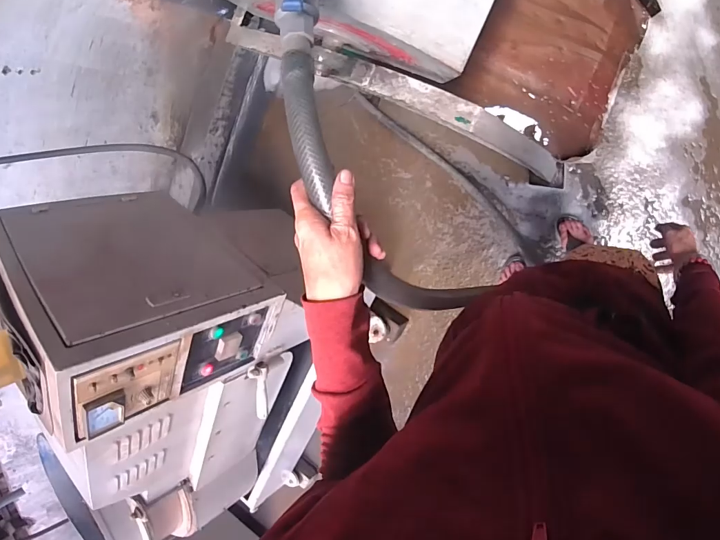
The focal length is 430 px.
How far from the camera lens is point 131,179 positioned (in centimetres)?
165.9

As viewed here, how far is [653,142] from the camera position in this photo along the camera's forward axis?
98.0 centimetres

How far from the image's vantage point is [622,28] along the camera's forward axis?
2.637ft

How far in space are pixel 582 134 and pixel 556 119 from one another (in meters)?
0.077

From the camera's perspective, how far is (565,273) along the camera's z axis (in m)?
0.405

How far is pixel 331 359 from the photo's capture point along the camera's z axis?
0.342m

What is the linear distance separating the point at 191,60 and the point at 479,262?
141.3 centimetres

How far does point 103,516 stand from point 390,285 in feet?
3.416

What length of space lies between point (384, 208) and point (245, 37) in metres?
0.812

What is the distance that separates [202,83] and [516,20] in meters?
1.304

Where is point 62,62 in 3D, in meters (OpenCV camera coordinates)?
(-1.049, -0.742, 1.088)

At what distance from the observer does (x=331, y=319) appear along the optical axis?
0.335 m

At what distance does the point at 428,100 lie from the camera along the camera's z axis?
670mm

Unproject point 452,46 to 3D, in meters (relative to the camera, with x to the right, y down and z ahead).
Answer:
(0.136, -0.329, 0.549)

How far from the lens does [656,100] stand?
3.133 feet

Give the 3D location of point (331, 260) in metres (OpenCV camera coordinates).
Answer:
(-0.022, -0.007, 0.336)

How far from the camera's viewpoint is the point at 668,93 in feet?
3.045

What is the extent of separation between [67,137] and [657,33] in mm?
2053
